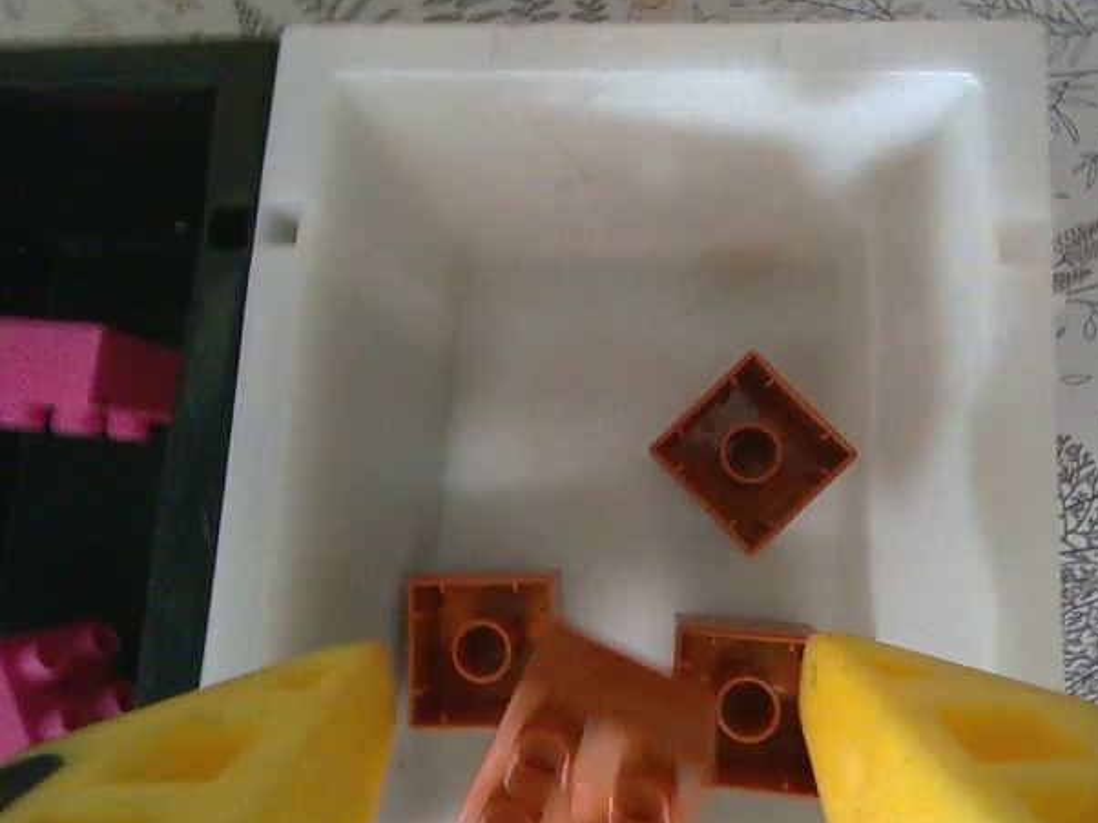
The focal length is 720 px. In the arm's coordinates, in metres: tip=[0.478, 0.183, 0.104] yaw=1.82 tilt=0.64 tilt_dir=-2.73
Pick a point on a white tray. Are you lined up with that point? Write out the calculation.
White tray: pixel (949, 331)
Spot straight below the gripper: (635, 612)
Error right in the image ≈ 0.056 m
Error up in the image ≈ 0.049 m
Image right, in the arm's axes = (cos(yaw), sin(yaw)) = (cos(1.82), sin(1.82)) = (-0.247, 0.969)
Image up, in the arm's axes = (-sin(yaw), cos(yaw)) = (-0.969, -0.247)
Move = error right × image right + error up × image up = 0.056 × (-0.247, 0.969) + 0.049 × (-0.969, -0.247) = (-0.061, 0.042) m
New position = tip + move = (0.478, 0.183) + (-0.061, 0.042) = (0.417, 0.225) m
Distance to move = √((-0.061)² + 0.042²) = 0.074 m
Lined up (within 0.02 m)? 0.074 ≥ 0.02, so no
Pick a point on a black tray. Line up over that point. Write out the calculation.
Black tray: pixel (110, 185)
Spot straight below the gripper: (635, 612)
Error right in the image ≈ -0.113 m
Error up in the image ≈ 0.099 m
Image right, in the arm's axes = (cos(yaw), sin(yaw)) = (cos(1.82), sin(1.82)) = (-0.247, 0.969)
Image up, in the arm's axes = (-sin(yaw), cos(yaw)) = (-0.969, -0.247)
Move = error right × image right + error up × image up = -0.113 × (-0.247, 0.969) + 0.099 × (-0.969, -0.247) = (-0.068, -0.134) m
New position = tip + move = (0.478, 0.183) + (-0.068, -0.134) = (0.410, 0.049) m
Distance to move = √((-0.068)² + (-0.134)²) = 0.150 m
Lined up to begin with (within 0.02 m)? 0.150 ≥ 0.02, so no
